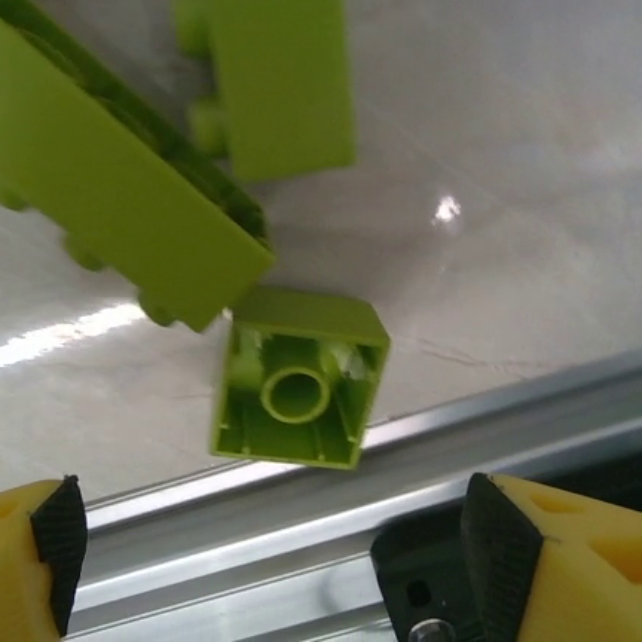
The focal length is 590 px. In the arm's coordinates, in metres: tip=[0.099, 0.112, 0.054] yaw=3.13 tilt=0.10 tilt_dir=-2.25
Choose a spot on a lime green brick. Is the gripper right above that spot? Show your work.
Lime green brick: pixel (268, 21)
Where the gripper would land: (263, 408)
Offset right in the picture ~ 0.001 m
Offset up in the picture ~ 0.072 m
Picture right, in the arm's axes = (cos(yaw), sin(yaw)) = (cos(3.13), sin(3.13)) = (-1.000, 0.012)
Picture up, in the arm's axes = (-sin(yaw), cos(yaw)) = (-0.012, -1.000)
Move = offset right * picture right + offset up * picture up = 0.001 * (-1.000, 0.012) + 0.072 * (-0.012, -1.000) = (-0.002, -0.072) m
Target = tip + move = (0.099, 0.112) + (-0.002, -0.072) = (0.097, 0.040) m
Length of the move = sqrt((-0.002)**2 + (-0.072)**2) = 0.072 m
Lined up (within 0.02 m)? 0.072 >= 0.02, so no
